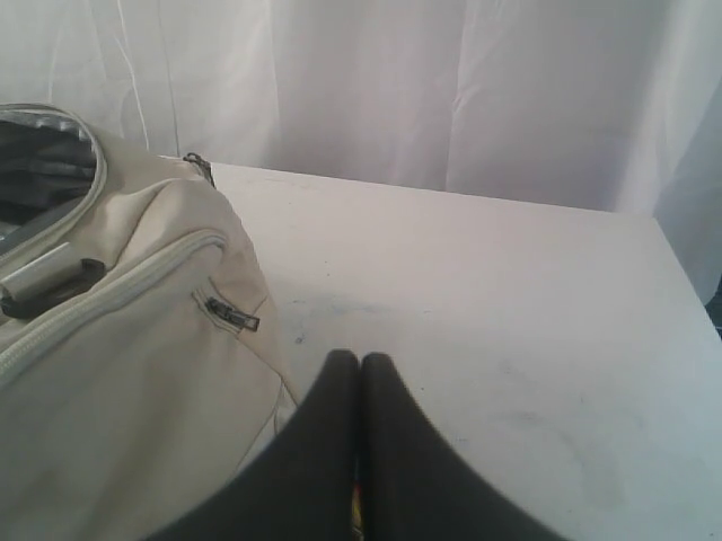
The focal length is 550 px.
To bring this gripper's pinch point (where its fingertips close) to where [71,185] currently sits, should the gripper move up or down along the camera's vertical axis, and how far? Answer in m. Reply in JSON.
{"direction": "up", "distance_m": 0.073}

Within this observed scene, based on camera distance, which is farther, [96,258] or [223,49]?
[223,49]

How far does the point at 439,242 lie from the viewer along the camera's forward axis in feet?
2.086

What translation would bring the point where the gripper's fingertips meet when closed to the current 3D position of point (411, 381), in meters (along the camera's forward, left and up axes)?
(0.342, -0.043, -0.081)

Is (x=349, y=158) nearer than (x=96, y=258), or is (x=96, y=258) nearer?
(x=96, y=258)

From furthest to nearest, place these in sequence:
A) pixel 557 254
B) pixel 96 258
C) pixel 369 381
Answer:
1. pixel 557 254
2. pixel 96 258
3. pixel 369 381

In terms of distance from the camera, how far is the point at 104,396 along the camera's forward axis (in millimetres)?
263

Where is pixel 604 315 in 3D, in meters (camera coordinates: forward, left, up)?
(0.539, -0.235, -0.067)

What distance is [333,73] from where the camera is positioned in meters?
0.708

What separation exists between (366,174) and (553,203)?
259 millimetres

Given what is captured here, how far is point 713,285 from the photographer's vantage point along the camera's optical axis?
2.570 feet

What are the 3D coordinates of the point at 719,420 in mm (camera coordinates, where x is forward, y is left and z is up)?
(437, -280, -137)

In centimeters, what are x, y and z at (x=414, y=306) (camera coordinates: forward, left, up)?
(54.1, -5.3, -5.9)

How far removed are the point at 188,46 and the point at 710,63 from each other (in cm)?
62.0

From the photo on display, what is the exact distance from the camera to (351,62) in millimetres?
696

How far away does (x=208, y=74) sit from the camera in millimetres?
744

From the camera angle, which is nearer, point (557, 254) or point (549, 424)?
point (549, 424)

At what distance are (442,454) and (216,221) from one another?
0.269 metres

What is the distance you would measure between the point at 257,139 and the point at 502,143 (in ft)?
1.099

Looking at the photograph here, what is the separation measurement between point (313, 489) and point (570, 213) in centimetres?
68.9

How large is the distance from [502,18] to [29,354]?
584mm

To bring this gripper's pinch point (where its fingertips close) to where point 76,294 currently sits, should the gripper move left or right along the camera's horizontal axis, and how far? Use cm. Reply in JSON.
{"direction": "left", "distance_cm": 13.4}

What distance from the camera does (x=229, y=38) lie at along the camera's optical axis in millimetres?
710

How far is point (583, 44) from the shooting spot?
2.074 feet

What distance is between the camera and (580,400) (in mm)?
451

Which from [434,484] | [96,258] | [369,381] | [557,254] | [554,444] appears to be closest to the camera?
[434,484]

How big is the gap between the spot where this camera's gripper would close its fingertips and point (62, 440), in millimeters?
191
